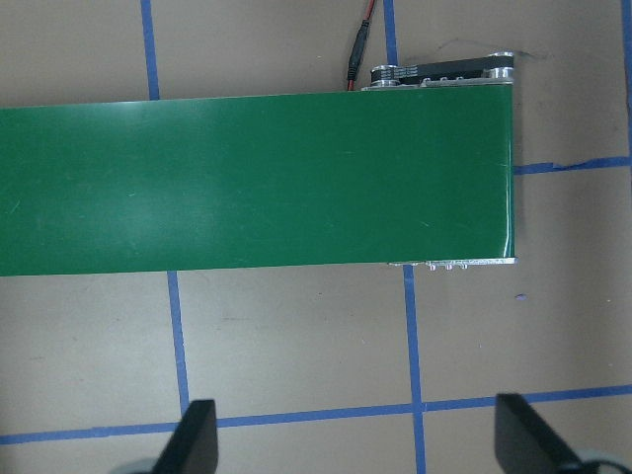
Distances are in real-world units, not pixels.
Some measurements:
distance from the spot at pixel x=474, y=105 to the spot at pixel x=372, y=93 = 0.09 metres
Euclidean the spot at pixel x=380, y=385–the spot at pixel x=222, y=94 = 0.34 metres
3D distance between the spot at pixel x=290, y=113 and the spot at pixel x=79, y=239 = 0.22 metres
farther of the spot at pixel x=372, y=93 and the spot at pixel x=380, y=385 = the spot at pixel x=380, y=385
